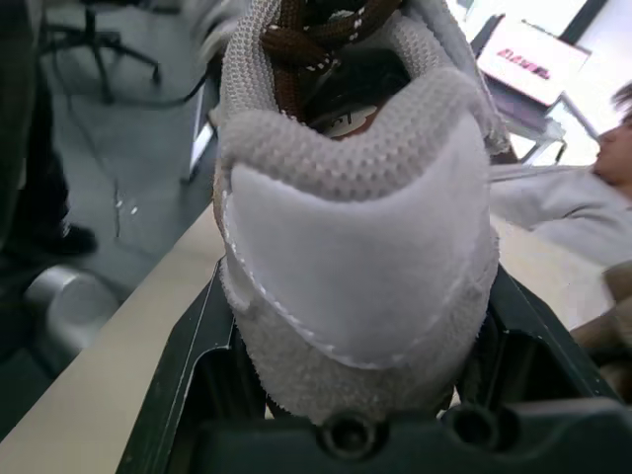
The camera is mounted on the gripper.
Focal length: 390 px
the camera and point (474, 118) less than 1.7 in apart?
no
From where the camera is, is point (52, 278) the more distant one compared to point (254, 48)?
yes
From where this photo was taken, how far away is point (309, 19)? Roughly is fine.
Point (309, 19) sits about 3 in away.
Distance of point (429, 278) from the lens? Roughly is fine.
2 in.
